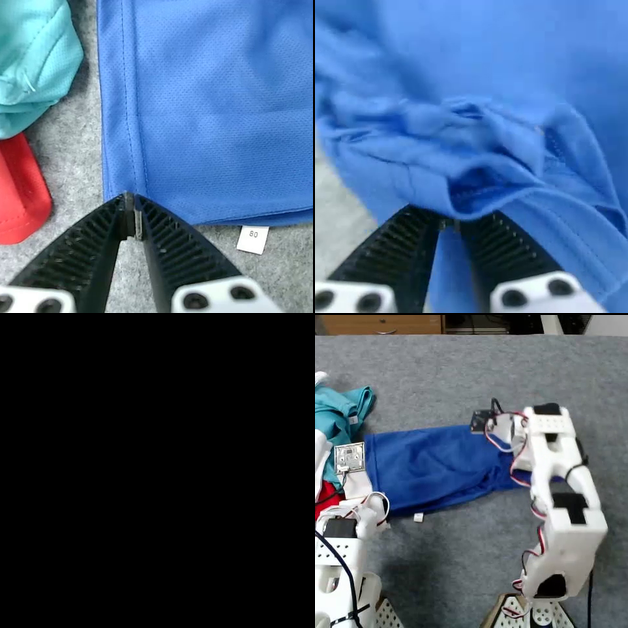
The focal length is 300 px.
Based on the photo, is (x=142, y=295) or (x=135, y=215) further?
(x=142, y=295)

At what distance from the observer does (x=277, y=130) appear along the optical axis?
14.7 centimetres

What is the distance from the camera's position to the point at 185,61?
0.154 m

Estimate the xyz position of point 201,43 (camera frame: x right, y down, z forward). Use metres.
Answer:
(0.023, -0.059, 0.154)

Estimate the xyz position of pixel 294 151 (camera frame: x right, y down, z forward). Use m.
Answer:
(0.067, -0.003, 0.148)

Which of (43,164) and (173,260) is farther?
(43,164)

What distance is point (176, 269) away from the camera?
86 millimetres

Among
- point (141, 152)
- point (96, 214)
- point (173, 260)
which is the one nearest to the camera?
point (173, 260)

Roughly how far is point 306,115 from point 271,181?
37mm

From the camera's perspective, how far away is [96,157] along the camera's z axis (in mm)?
155

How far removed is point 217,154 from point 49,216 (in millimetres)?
91

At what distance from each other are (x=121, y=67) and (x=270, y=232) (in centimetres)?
11.5

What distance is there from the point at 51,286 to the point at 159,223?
0.138 feet

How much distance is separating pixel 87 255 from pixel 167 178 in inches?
2.59

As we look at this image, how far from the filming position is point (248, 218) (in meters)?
0.148

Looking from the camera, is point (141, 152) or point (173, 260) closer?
point (173, 260)

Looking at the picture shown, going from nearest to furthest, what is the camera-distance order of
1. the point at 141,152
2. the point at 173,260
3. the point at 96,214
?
the point at 173,260
the point at 96,214
the point at 141,152

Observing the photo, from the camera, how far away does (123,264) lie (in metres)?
0.151

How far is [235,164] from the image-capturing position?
0.149 m

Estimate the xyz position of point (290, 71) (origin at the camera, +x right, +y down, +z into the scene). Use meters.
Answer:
(0.068, -0.044, 0.155)

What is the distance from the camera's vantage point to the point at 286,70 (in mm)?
155

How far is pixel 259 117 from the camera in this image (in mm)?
149

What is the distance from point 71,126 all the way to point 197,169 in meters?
0.070
